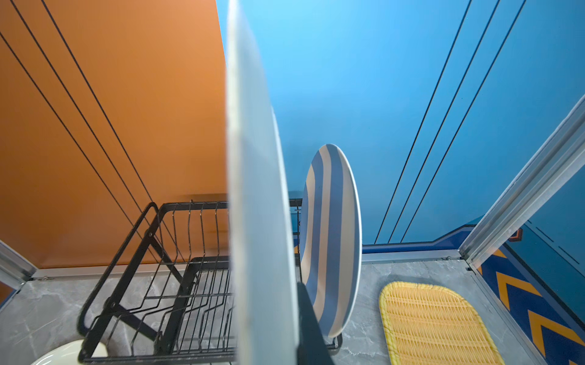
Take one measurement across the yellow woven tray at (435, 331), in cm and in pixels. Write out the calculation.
Actual size ≈ 20.3 cm
Edges: (383, 323), (483, 323)
Size in pixels = 483 − 383 = 100 px
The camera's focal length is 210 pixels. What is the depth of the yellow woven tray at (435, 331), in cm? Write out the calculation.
Depth = focal length × actual size / size in pixels = 210 × 20.3 / 100 = 42.6 cm
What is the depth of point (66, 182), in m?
0.398
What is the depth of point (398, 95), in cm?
32.8
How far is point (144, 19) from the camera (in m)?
0.257
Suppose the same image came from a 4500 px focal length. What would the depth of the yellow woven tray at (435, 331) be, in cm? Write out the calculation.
Depth = focal length × actual size / size in pixels = 4500 × 20.3 / 100 = 913.5 cm
